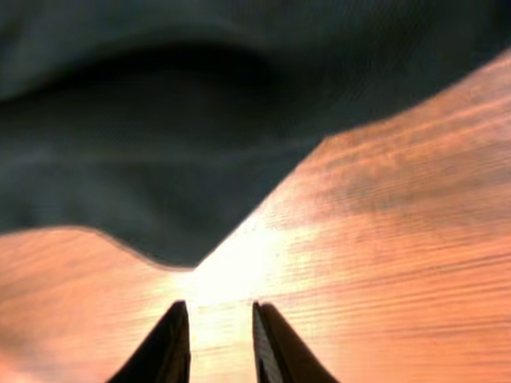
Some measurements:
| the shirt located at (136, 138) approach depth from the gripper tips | 4.2 centimeters. |
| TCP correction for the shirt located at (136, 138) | 3.2 centimeters to the left, 3.8 centimeters up. |
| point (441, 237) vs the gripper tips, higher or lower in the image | Higher. |
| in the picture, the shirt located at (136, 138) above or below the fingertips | Above. |
